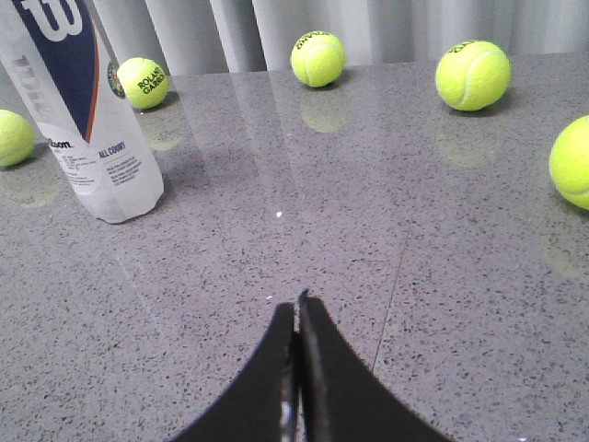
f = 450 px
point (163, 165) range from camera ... 493 millimetres
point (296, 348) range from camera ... 91 millimetres
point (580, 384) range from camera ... 221 millimetres
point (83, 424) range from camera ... 255 millimetres
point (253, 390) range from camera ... 75 millimetres
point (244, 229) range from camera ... 372 millimetres
